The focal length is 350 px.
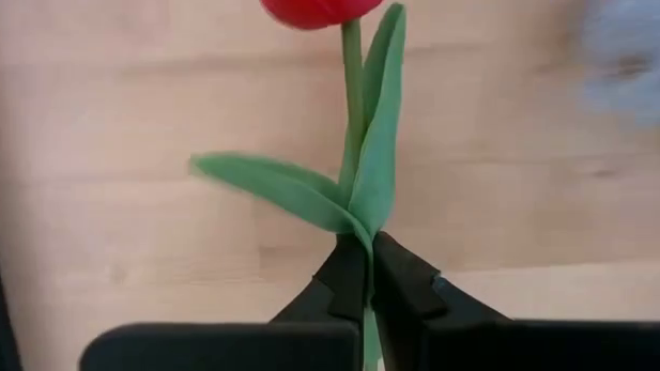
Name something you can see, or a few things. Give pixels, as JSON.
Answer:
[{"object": "red bud", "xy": [322, 6]}, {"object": "stem", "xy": [370, 338]}, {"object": "red tulip", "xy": [359, 113]}]

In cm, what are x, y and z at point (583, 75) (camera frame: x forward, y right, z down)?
(14.8, 10.9, -4.7)

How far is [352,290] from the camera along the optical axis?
0.067 m

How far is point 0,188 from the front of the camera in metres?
0.154

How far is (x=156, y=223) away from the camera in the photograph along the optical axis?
0.513ft

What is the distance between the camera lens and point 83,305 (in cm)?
16.2

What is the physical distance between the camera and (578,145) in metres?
0.152

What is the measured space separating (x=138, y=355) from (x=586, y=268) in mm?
190

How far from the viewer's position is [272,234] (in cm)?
15.8

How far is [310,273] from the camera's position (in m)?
0.160

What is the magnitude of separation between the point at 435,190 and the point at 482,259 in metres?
0.040

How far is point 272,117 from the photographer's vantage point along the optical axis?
0.493 feet

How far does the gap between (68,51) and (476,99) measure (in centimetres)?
17.5

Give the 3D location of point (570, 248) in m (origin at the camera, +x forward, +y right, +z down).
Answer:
(0.159, 0.112, 0.029)

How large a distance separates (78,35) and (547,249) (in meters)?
0.227
